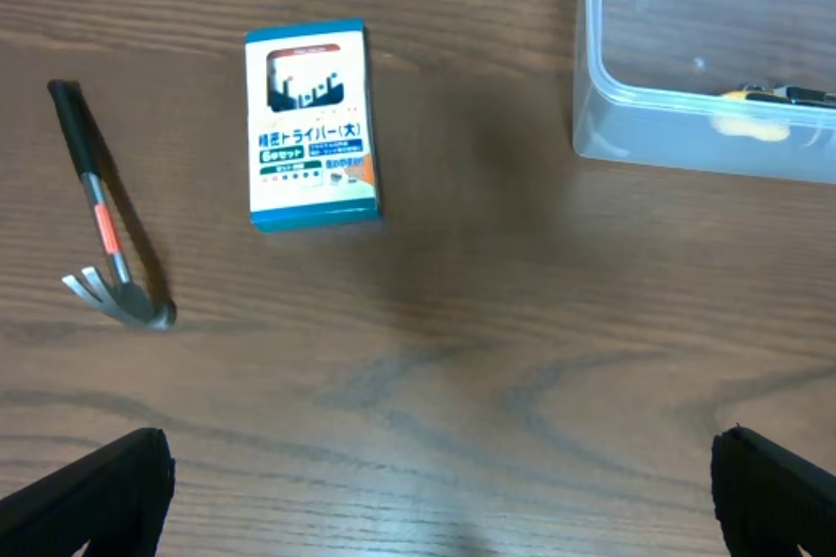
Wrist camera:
The distance from the camera to the blue-and-white box located at (310, 115) is 0.326 m.
The blue-and-white box located at (310, 115) is roughly 0.076 m across.
